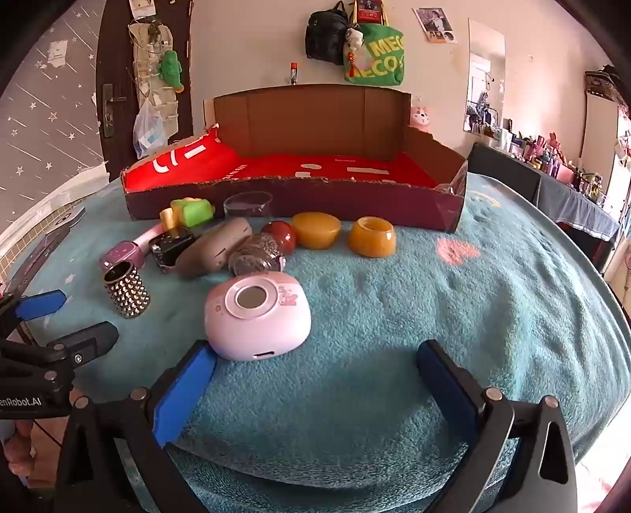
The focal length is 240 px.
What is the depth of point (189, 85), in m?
1.03
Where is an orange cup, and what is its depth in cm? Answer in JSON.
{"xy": [371, 237], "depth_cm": 16.5}
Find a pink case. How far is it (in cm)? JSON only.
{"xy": [239, 332], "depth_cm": 9.6}
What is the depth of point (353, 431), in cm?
7.9
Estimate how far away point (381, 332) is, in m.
0.12
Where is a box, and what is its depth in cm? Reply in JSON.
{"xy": [342, 152], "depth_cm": 39.8}
